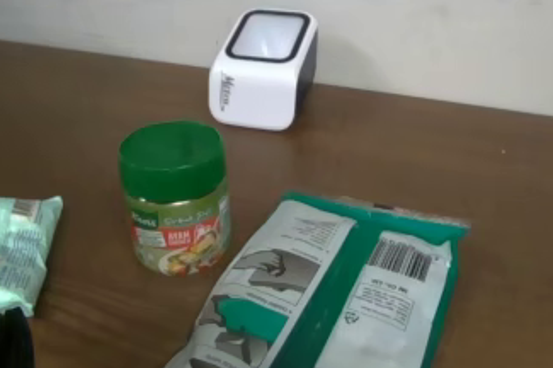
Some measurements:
Q: Which way does the jar travel if it's shoved inward, toward the photo's middle, left or right?
A: right
B: left
A: A
Q: Which border of the image, left or right, is farther from the jar?
A: left
B: right
A: B
